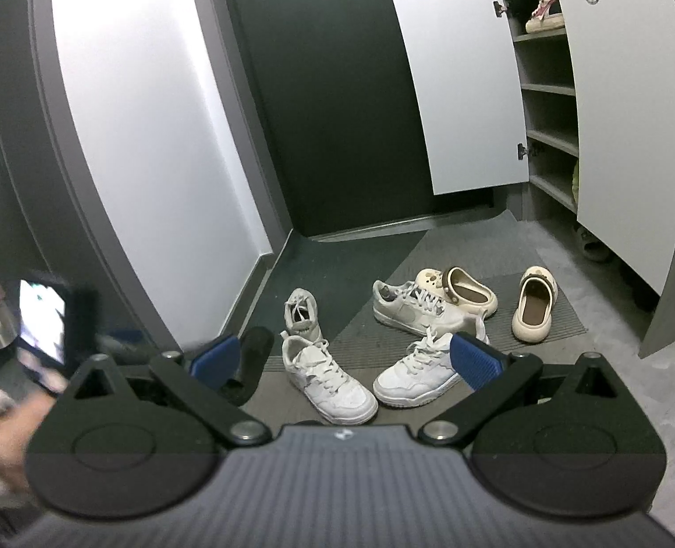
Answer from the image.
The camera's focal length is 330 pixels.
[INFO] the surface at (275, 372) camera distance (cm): 83.4
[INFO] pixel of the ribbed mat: (561, 319)
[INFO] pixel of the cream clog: (466, 290)
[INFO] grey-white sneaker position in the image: (413, 309)
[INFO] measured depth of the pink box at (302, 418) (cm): pink box not visible
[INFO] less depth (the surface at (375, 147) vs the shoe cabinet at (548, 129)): shoe cabinet at (548, 129)
